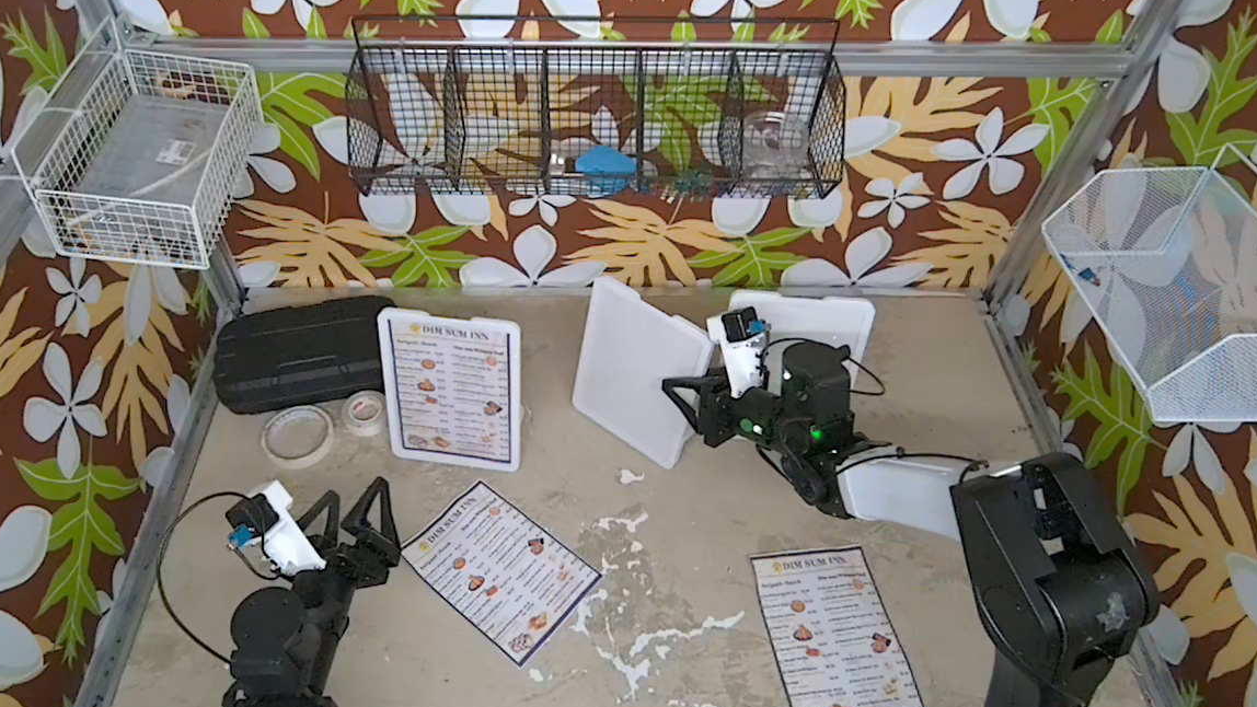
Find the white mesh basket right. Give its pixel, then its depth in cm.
(1214, 298), 84.1 cm
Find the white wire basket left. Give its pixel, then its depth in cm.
(138, 155), 86.3 cm
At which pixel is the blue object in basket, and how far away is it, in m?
(606, 169), 0.958 m
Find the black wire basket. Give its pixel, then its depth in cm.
(457, 104), 98.5 cm
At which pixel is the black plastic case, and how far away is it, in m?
(269, 358), 1.068 m
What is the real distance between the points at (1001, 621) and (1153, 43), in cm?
76.3
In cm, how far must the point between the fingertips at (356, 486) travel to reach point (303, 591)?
12.8
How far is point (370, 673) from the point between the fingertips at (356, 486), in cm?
22.6
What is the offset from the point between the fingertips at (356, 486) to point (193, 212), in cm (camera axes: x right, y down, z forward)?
-14.4, -27.2, -5.0
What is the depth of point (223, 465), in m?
1.049
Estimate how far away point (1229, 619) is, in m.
0.821
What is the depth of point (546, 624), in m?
0.907
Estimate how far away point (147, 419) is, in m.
1.047
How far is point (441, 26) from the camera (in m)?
0.939
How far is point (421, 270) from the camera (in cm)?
124.7
